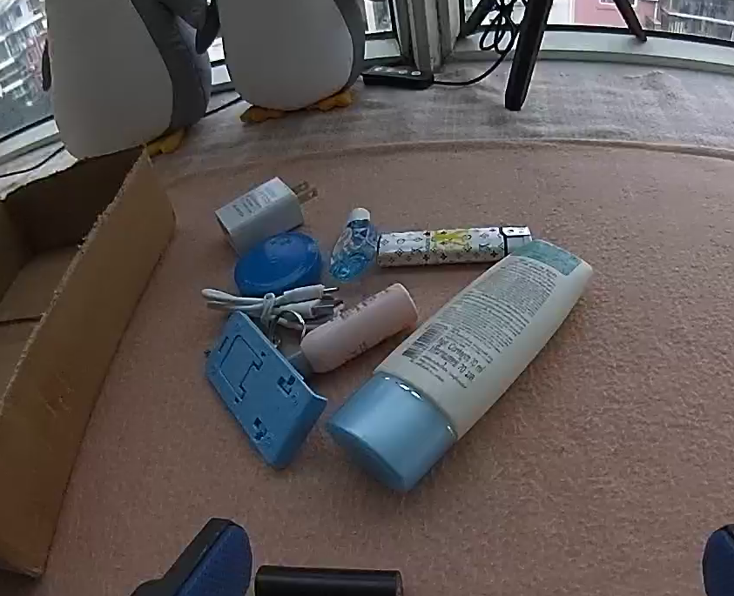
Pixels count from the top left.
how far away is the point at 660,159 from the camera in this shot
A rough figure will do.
0.32 metres.
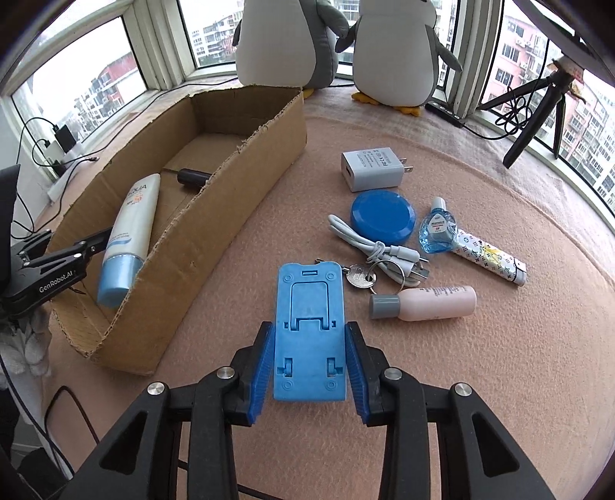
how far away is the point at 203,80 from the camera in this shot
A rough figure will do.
0.42 metres.
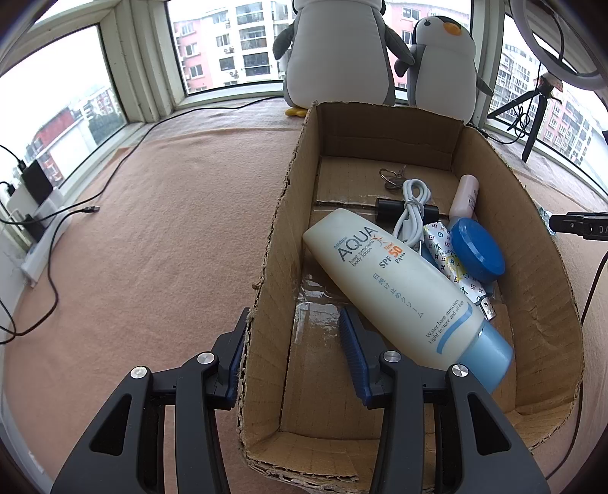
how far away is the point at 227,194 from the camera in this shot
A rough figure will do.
0.21 metres.
